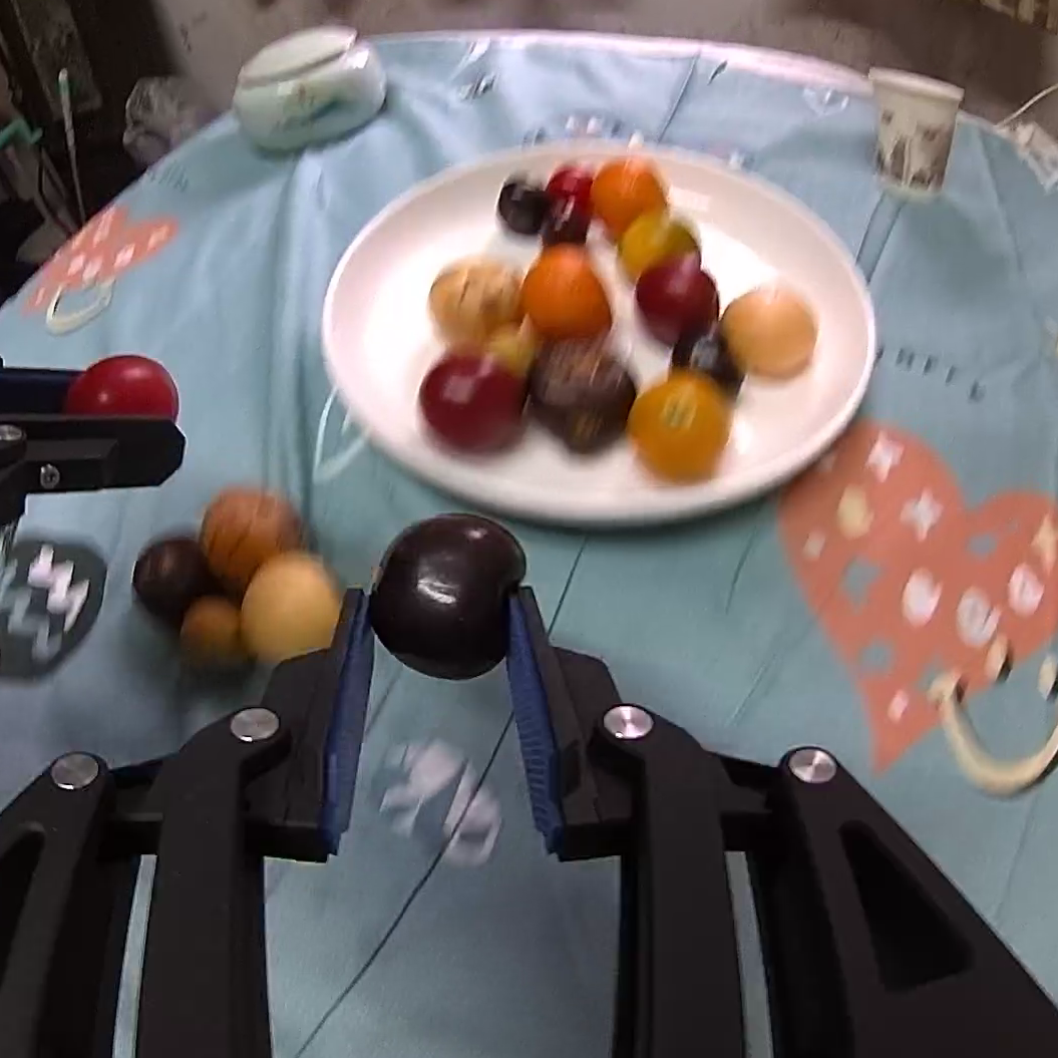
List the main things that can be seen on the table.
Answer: Plate, assorted round fruits, paper cup, lidded pot, tablecloth
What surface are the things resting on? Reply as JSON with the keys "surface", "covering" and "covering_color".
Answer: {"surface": "table", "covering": "tablecloth", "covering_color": "light blue"}
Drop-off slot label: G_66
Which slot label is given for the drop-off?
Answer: G_66
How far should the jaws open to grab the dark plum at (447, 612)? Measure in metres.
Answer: 0.027m
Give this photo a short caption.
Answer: Gripper holding a dark round fruit
